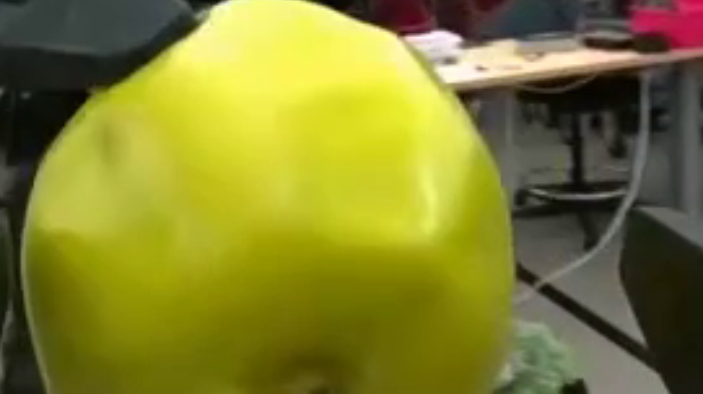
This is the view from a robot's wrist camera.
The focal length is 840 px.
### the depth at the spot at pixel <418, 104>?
11.2 cm.

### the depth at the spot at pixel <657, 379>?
240.0 cm.

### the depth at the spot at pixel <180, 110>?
10.8 cm.

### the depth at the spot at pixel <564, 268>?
309.4 cm.

